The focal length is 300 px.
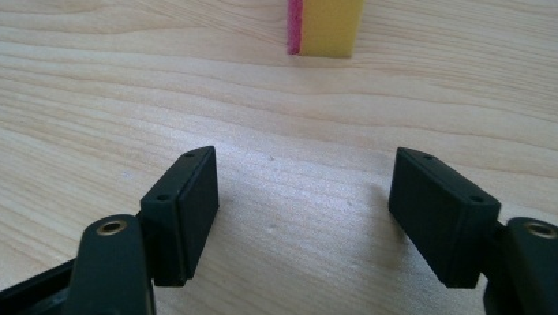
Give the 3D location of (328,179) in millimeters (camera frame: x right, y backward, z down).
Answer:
(19, -113, 8)

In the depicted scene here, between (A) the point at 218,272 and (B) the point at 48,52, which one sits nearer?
(A) the point at 218,272

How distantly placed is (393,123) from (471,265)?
0.070m

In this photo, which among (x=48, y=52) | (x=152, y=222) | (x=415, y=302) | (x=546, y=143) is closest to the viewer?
(x=152, y=222)

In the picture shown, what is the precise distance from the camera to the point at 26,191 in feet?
0.364

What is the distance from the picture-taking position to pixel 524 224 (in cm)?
6.1

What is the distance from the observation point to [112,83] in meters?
0.136

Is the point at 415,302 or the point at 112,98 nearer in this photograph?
the point at 415,302

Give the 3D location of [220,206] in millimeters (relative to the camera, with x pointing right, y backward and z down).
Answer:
(-21, -108, 18)

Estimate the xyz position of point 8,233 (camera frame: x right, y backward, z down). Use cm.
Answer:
(-9.4, -10.3, 2.7)

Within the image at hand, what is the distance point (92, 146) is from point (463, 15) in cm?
19.4

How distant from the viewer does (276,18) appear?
0.515 feet

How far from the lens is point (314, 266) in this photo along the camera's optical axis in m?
0.098

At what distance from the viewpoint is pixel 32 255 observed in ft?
0.327

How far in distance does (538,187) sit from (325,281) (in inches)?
3.53

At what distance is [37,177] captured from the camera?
113 mm

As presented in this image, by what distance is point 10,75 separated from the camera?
0.138m

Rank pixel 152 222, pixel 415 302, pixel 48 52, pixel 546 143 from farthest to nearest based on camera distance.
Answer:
1. pixel 48 52
2. pixel 546 143
3. pixel 415 302
4. pixel 152 222

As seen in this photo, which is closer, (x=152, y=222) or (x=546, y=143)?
(x=152, y=222)

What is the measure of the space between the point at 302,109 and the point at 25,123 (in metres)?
0.118

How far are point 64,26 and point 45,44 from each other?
0.014m

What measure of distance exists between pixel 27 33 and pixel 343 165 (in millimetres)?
171

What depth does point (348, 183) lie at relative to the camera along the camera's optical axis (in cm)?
11.2
